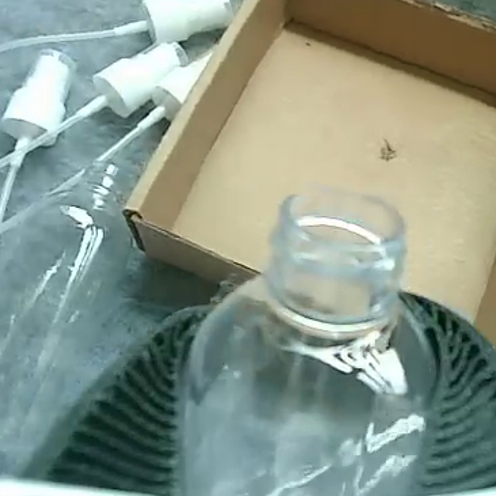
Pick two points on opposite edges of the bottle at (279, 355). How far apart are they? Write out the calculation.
Real size ~ 4.0 cm
Opposite edges: (189, 355), (432, 355)
Size in the image = 432 - 189 = 243 px
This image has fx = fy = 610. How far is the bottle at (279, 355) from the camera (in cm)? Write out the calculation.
Depth = focal length * real size / size in the image = 610 * 4.0 / 243 = 10.0 cm
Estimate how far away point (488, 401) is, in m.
0.09
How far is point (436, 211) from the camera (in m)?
0.29
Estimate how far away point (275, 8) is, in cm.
30.3
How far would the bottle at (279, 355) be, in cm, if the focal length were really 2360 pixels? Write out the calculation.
Depth = focal length * real size / size in the image = 2360 * 4.0 / 243 = 38.8 cm
